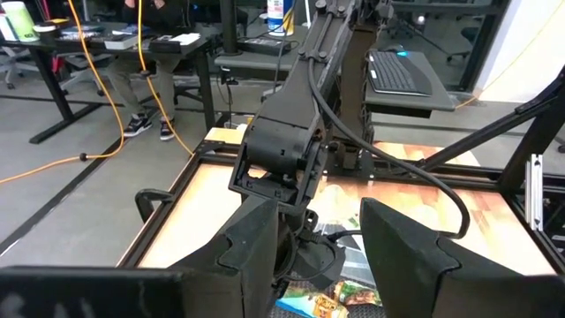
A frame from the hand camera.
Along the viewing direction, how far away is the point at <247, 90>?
308.3 cm.
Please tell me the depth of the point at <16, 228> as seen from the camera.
156.6 cm.
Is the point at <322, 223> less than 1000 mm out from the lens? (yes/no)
Yes.
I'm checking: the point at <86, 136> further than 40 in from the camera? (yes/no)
Yes.
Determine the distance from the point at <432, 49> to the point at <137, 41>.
317.7 cm.
